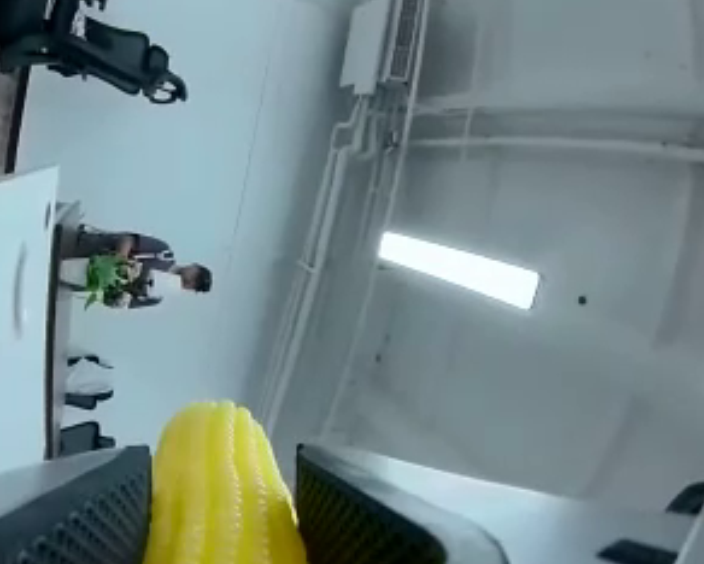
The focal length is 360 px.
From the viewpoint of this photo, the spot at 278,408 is 3.6 m away.
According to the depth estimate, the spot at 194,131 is 2.8 m from the camera.
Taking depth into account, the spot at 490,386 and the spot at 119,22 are 4.3 m apart.
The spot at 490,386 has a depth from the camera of 3.0 m.
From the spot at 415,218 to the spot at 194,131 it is 2.2 m.
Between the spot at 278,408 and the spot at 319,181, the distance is 2.4 m.
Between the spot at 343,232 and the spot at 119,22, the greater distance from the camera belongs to the spot at 343,232.
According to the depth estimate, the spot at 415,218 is 3.7 m from the camera.
